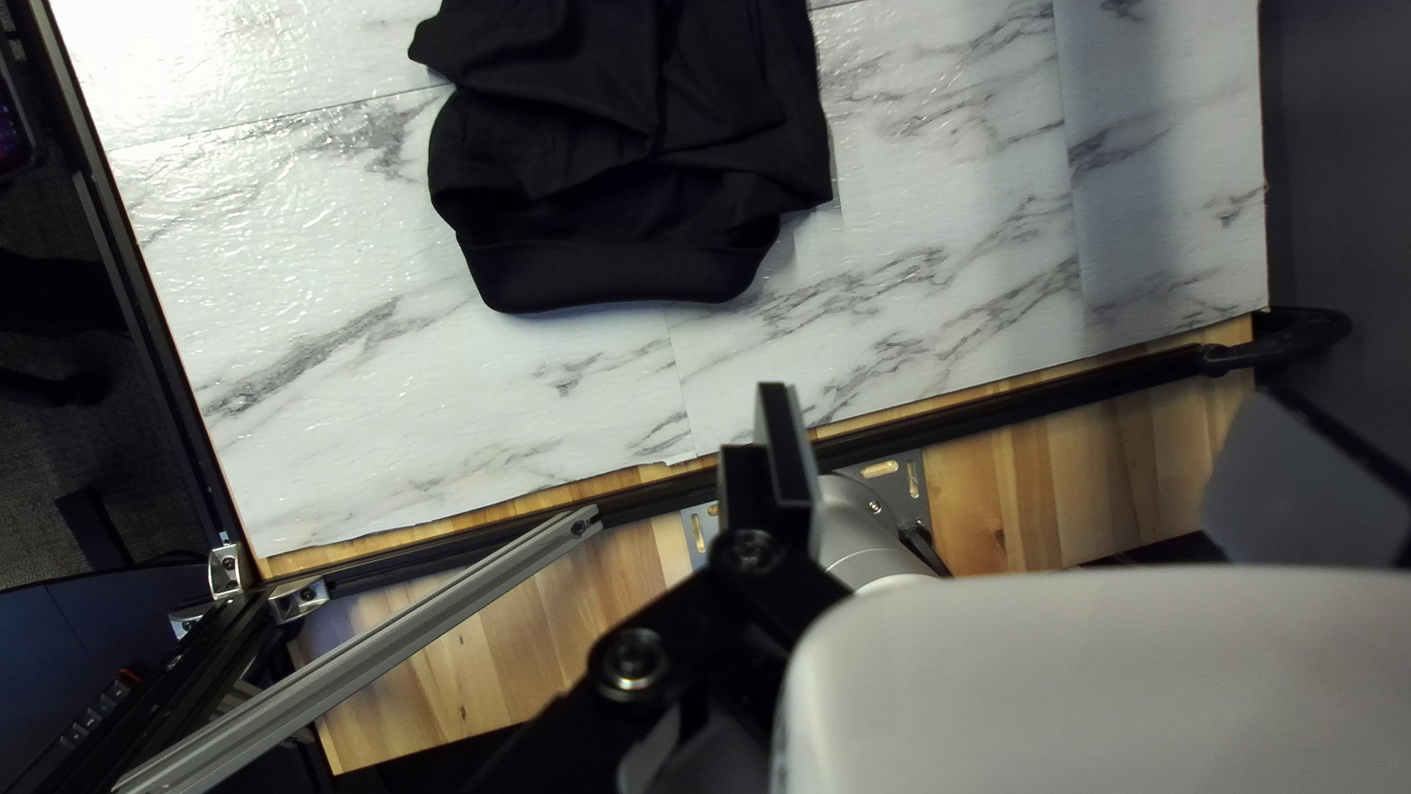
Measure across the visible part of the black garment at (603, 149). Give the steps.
Actual size ≈ 25.1 cm
Endpoints: (430, 159), (826, 137)
Apparent size = sqrt((826 - 430)^2 + (159 - 137)^2) = 397 px
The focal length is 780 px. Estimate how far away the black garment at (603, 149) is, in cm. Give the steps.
Depth = focal length * actual size / apparent size = 780 * 25.1 / 397 = 49.3 cm
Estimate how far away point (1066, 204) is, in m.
0.562
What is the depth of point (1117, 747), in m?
0.061
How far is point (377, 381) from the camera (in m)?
0.510
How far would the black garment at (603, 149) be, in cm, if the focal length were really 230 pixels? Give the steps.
Depth = focal length * actual size / apparent size = 230 * 25.1 / 397 = 14.5 cm
